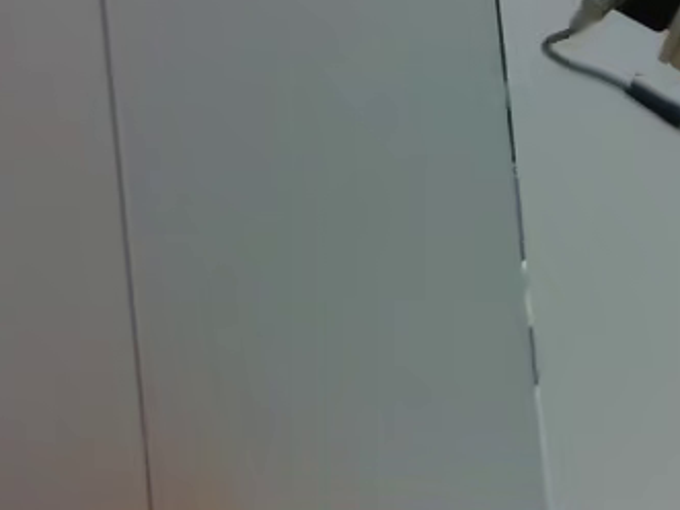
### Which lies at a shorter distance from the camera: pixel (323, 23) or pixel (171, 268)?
Pixel (171, 268) is nearer.

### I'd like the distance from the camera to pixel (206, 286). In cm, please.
Close to 63.2cm.

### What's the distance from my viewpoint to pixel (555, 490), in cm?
Close to 90.0cm.

